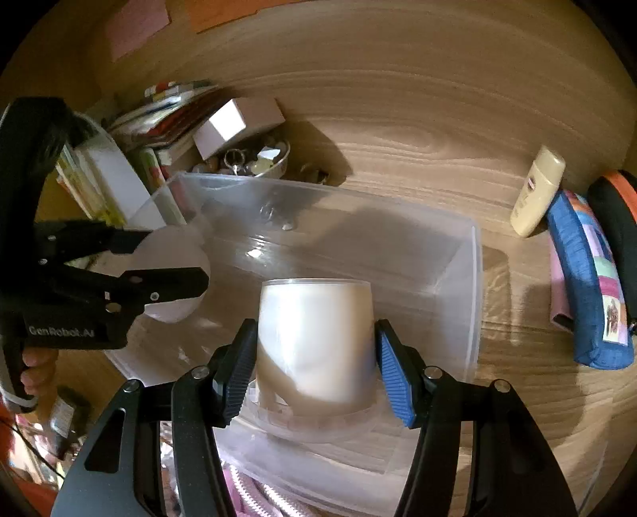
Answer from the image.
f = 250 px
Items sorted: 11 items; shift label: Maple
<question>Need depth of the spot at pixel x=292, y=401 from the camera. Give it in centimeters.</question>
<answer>8.2 centimetres</answer>
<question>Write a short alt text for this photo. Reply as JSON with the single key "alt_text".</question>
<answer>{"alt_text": "Black robot gripper with blue pads around a white container in a clear plastic bin on a wooden surface"}</answer>
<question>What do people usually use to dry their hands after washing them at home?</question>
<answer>A hand towel</answer>
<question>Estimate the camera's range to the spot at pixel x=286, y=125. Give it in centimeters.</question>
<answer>24.9 centimetres</answer>
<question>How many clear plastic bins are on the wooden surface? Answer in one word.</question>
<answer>One</answer>
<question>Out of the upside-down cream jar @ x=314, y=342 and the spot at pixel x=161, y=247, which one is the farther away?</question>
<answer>The spot at pixel x=161, y=247</answer>
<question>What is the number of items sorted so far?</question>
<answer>11 items</answer>
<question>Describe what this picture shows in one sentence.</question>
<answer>A black gripper reaches around a white container in a clear plastic bin, with books, pouches and a cream-coloured bottle on the wooden surface around it.</answer>
